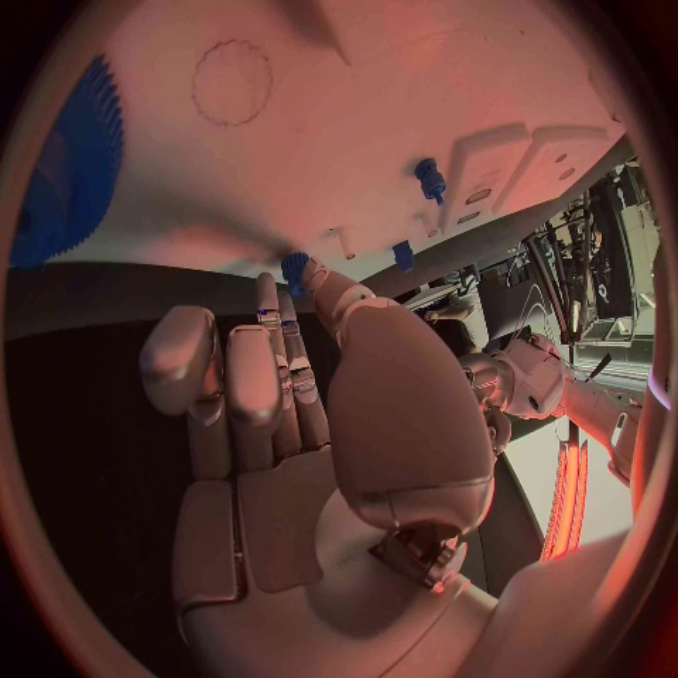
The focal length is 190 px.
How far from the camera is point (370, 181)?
0.297ft

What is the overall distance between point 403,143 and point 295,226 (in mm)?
71

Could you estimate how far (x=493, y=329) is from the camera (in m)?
1.10

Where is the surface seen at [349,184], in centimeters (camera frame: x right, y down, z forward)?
(0.9, -6.6, 8.8)

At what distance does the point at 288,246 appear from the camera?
0.13m

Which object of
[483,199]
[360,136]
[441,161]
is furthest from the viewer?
[483,199]

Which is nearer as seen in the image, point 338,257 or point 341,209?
point 341,209

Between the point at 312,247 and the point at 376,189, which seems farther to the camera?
the point at 312,247

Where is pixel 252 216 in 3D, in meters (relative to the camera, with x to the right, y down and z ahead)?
(-0.042, -0.050, 0.085)

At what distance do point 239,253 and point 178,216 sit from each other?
49 mm

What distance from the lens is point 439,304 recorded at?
5.861 ft

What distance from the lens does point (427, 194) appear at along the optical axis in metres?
0.09

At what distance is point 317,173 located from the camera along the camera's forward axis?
75 millimetres

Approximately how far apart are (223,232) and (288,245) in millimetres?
48

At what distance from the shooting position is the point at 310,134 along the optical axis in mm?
56

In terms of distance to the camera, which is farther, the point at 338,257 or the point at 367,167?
the point at 338,257

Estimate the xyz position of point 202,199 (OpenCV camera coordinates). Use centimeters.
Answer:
(-5.5, -4.7, 6.1)

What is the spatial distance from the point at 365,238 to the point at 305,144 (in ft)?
0.34

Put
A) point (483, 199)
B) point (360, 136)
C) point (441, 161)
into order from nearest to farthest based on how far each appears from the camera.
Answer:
1. point (360, 136)
2. point (441, 161)
3. point (483, 199)

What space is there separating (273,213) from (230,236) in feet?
0.09

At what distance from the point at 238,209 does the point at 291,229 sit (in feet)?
0.13

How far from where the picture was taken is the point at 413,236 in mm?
179

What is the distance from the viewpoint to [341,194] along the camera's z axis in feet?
0.31
